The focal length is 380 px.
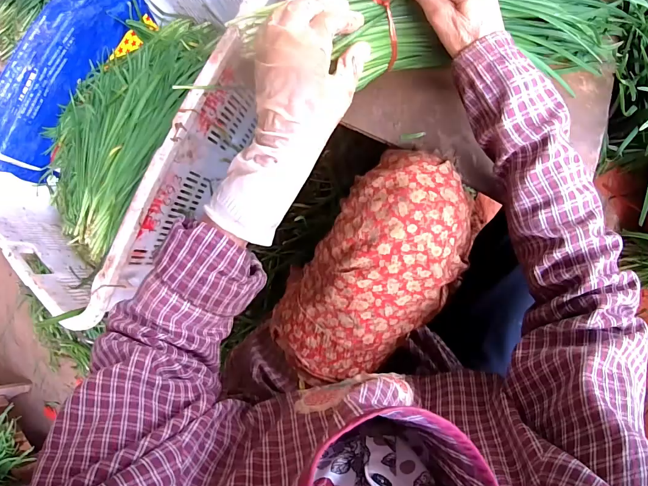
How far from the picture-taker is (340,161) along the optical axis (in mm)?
674

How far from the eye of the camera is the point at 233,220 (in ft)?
0.915

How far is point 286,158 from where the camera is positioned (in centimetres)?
27.5

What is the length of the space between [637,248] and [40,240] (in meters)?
1.241

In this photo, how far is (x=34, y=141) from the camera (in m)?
0.615

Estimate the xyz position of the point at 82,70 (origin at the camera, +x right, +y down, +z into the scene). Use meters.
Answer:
(-0.540, -0.381, 0.646)

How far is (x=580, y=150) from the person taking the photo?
357mm

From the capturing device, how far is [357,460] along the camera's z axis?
0.756 ft

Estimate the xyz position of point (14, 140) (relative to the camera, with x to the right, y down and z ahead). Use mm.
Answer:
(-654, -208, 570)

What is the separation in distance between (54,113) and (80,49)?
0.154 meters

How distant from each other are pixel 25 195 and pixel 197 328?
68.5 cm

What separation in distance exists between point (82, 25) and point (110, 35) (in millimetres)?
92

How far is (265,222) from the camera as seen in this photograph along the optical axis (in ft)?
0.966

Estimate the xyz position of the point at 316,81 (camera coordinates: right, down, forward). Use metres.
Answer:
(-0.005, -0.114, 0.249)

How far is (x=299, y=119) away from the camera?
0.859 ft

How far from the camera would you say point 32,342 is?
2.973 ft

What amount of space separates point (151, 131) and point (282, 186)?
48.4 centimetres
